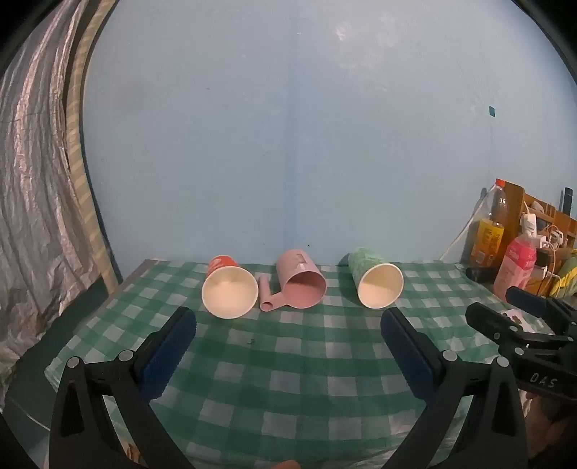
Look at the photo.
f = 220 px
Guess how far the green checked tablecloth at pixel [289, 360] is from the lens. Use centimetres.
26.3 cm

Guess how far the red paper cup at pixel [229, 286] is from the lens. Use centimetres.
35.8 cm

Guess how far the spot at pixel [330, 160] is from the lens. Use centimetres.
42.3 cm

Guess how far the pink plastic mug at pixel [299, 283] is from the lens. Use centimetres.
39.8 cm

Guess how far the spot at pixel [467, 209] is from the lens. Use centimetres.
45.8 cm

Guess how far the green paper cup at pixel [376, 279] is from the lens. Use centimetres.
39.8 cm

